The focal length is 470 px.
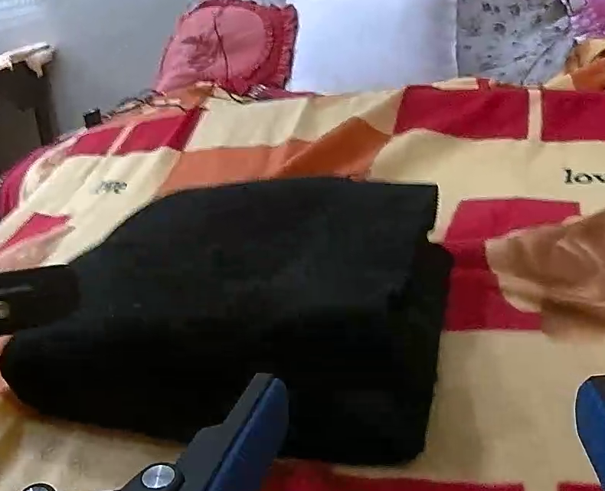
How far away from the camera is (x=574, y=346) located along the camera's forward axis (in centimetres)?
17.5

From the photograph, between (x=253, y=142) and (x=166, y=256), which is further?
(x=253, y=142)

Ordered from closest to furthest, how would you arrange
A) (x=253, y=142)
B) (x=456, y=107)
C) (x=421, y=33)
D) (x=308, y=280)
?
(x=308, y=280) < (x=456, y=107) < (x=253, y=142) < (x=421, y=33)

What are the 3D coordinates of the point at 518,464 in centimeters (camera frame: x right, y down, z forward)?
(7.0, 7.6, 13.6)

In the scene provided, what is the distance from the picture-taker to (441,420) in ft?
0.536

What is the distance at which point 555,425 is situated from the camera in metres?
0.145

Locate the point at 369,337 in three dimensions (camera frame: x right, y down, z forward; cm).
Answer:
(2.1, 2.9, 14.6)

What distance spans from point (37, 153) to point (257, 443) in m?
0.966

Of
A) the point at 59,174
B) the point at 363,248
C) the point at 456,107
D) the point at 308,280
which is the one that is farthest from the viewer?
the point at 59,174

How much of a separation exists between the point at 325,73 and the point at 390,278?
2.810ft

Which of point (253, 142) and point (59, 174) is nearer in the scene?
point (253, 142)

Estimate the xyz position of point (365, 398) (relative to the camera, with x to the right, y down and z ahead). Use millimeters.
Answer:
(19, 49, 146)

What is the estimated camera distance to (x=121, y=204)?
446 mm

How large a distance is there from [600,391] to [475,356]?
10.3cm

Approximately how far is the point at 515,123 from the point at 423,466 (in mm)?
339

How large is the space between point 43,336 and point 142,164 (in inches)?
13.58

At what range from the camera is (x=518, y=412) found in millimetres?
155

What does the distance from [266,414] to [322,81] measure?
92.2cm

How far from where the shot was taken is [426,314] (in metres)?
0.183

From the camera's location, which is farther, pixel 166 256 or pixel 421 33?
pixel 421 33

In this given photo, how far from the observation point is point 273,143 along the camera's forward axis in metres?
0.448

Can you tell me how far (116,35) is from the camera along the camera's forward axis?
1.646m

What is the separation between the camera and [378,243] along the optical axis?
0.194 meters
